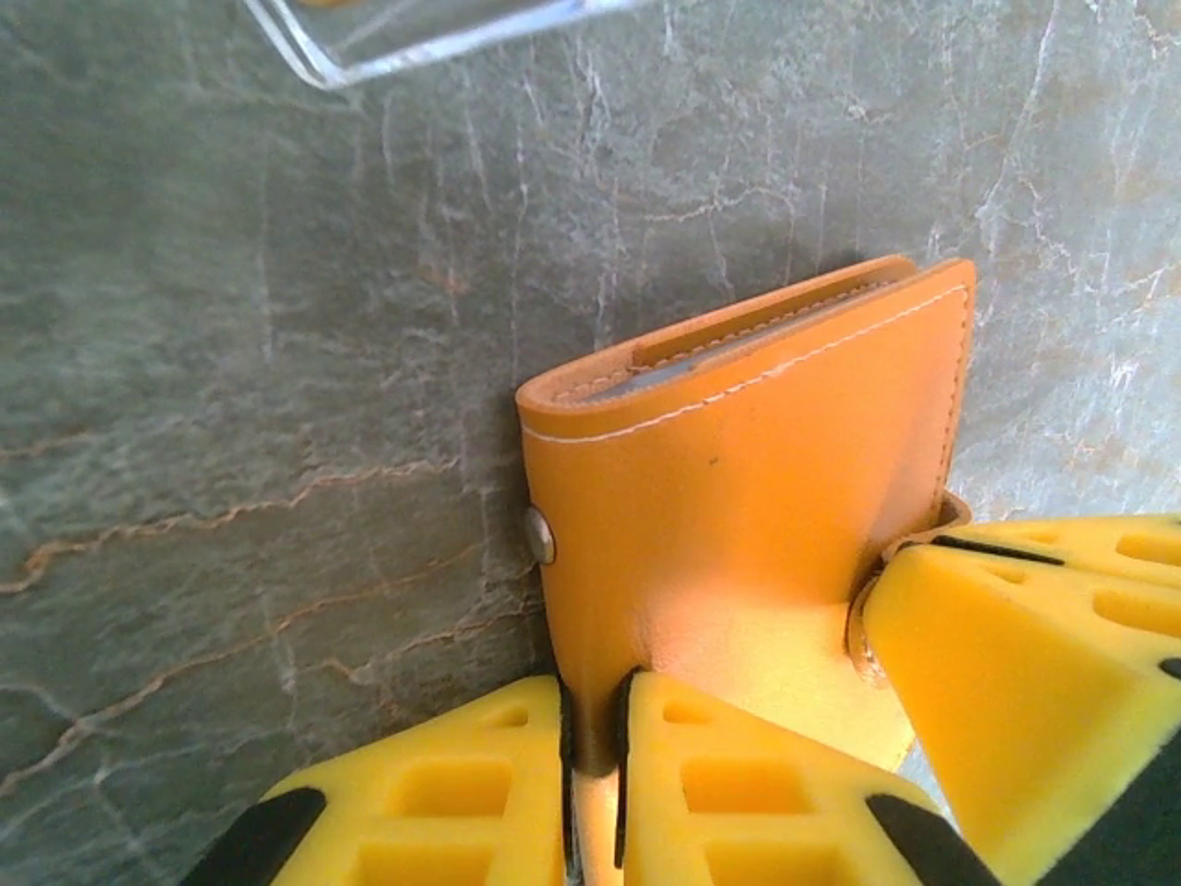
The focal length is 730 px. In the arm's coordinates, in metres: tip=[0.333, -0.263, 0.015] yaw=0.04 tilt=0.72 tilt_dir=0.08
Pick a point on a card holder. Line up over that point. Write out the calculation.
Card holder: pixel (739, 480)
Going straight down, the gripper lands at: (590, 713)
Error right in the image ≈ 0.015 m
Error up in the image ≈ 0.031 m
Image right, in the arm's axes = (cos(yaw), sin(yaw)) = (cos(0.04), sin(0.04)) = (0.999, 0.040)
Image up, in the arm's axes = (-sin(yaw), cos(yaw)) = (-0.040, 0.999)
Move = error right * image right + error up * image up = 0.015 * (0.999, 0.040) + 0.031 * (-0.040, 0.999) = (0.014, 0.032) m
Goal = tip + move = (0.333, -0.263) + (0.014, 0.032) = (0.347, -0.231) m
Distance to move = sqrt(0.014^2 + 0.032^2) = 0.035 m
Lined up before moving (within 0.02 m)? 0.035 >= 0.02, so no
